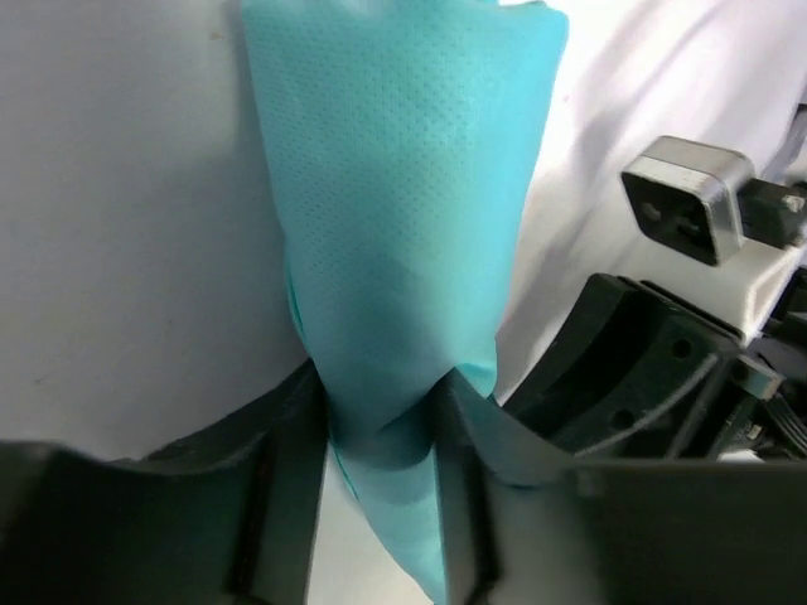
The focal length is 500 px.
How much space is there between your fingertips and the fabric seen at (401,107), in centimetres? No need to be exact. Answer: 8 cm.
